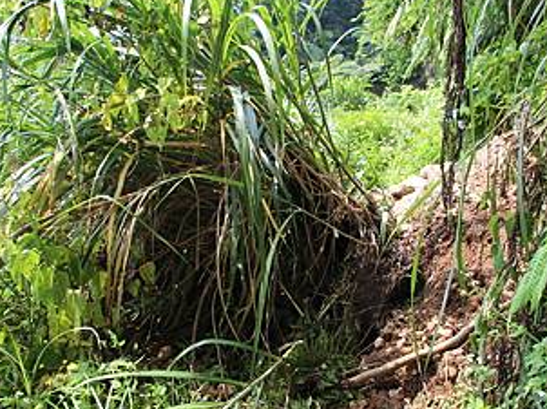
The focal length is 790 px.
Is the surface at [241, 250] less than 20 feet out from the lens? yes
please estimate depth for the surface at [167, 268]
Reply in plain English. 12.3 feet, roughly.
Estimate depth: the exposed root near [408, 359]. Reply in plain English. Somewhere near 12.2 feet.
